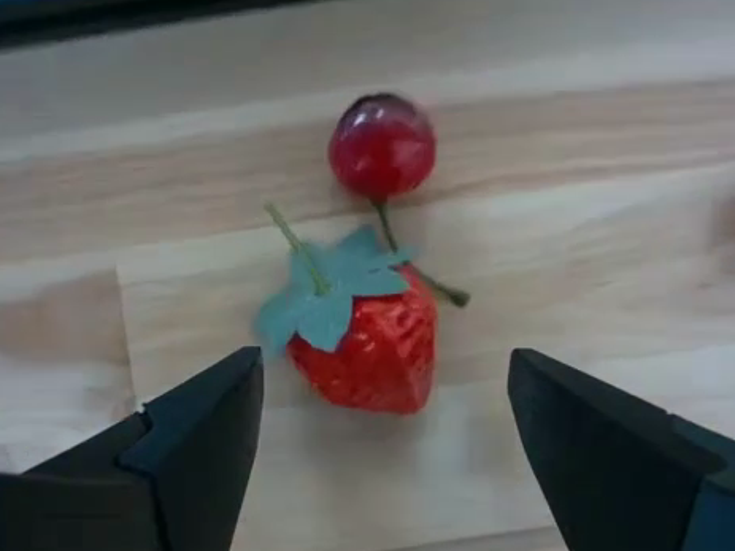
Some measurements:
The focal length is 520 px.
Please report the distance between the lens and the spot at pixel column 731, row 211. (in cm)
12.9 cm
Camera-to-red strawberry at column 369, row 346 range in cm?
9.8 cm
Along the viewing direction, how far away is the cherry at column 381, row 145 in cm?
10.9 cm
